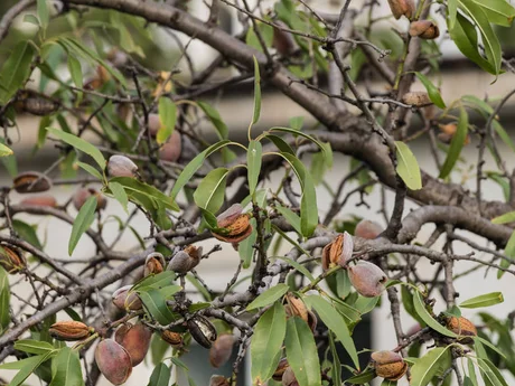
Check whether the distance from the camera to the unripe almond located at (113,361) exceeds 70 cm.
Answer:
yes
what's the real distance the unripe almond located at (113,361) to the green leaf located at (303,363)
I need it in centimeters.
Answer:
16.3
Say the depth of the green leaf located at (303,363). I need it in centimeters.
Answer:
104.3
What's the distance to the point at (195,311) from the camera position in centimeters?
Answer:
111.0
